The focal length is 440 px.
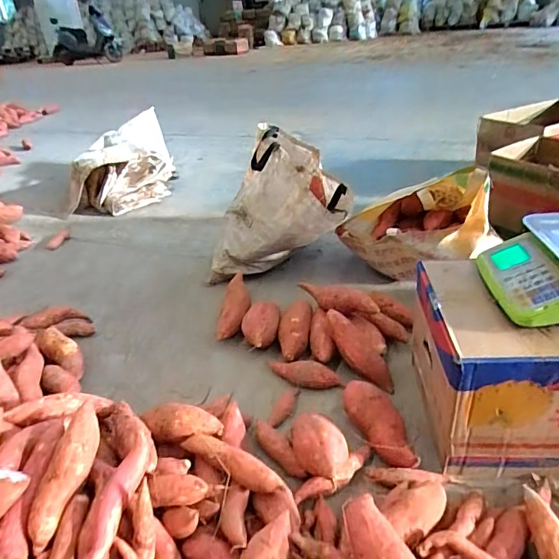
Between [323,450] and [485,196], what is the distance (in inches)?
30.45

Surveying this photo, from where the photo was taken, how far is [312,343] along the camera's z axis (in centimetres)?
103.7

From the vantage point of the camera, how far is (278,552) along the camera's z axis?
591 millimetres

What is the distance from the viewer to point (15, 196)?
230.1 cm

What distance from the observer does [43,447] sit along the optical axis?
2.297 feet

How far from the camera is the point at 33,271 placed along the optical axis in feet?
5.19

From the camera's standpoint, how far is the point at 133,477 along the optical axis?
2.151 feet

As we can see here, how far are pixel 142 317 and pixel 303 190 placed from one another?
1.978 ft

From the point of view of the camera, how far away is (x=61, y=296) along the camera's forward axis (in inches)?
58.53

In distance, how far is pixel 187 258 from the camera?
4.901 feet

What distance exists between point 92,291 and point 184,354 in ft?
1.83

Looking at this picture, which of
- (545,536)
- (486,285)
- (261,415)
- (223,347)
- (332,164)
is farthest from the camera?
(332,164)

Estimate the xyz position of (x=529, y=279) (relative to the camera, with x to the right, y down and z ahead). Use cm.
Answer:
(40.0, 0.0, 70.9)

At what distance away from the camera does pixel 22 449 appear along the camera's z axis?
0.69m

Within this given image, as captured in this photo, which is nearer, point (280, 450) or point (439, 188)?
point (280, 450)

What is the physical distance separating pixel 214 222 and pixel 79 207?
2.319 ft

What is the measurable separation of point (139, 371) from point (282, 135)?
84.7cm

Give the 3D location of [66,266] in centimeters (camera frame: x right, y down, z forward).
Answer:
(-78.7, -4.9, 160.5)

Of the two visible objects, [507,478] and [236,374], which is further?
[236,374]

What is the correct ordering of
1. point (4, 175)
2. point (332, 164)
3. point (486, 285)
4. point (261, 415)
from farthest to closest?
point (4, 175) > point (332, 164) > point (261, 415) > point (486, 285)

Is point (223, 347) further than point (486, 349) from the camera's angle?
Yes

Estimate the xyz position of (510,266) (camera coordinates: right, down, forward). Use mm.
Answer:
(397, -23, 763)

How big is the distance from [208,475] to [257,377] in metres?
0.31
